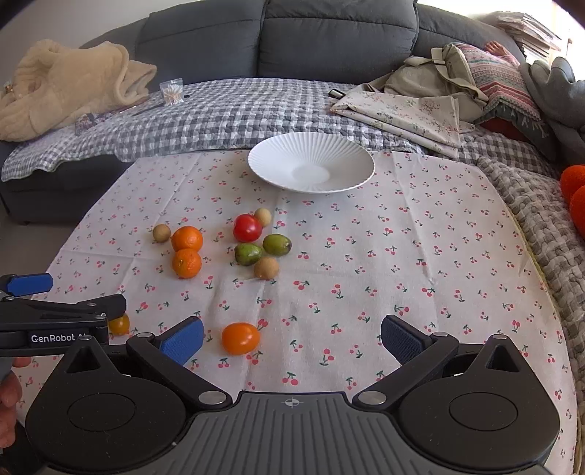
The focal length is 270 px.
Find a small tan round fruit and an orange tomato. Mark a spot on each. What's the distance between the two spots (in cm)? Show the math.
Small tan round fruit: pixel (267, 269), depth: about 31.0 cm
Orange tomato: pixel (240, 338), depth: about 24.8 cm
Gap in the image plane: about 6.6 cm
Depth gap = 31.0 - 24.8 = 6.2 cm
Total distance = sqrt(gap in the image plane^2 + depth gap^2) = sqrt(6.6^2 + 6.2^2) = 9.1 cm
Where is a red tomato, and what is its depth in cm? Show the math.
Location: (246, 226)
Edge pixels: (233, 228), (261, 228)
Size in the image = 261 - 233 = 28 px
Real size: about 3.7 cm
Depth = focal length * real size / size in the image = 270 * 3.7 / 28 = 35.7 cm
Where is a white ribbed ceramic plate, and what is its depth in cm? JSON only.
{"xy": [305, 162], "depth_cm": 49.3}
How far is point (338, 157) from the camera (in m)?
0.483
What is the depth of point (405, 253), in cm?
34.5
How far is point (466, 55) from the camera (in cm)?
57.3
